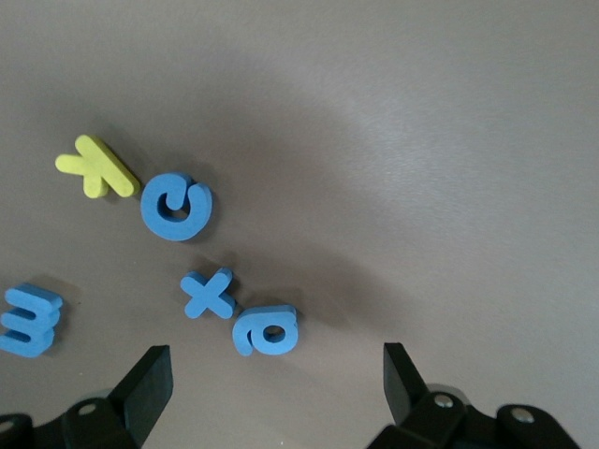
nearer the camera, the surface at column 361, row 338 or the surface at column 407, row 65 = The surface at column 407, row 65.
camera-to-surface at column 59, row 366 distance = 19.5 centimeters.
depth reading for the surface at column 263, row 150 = 16.7 centimeters.
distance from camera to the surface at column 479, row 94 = 15.9 centimeters.
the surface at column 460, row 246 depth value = 17.4 centimeters.
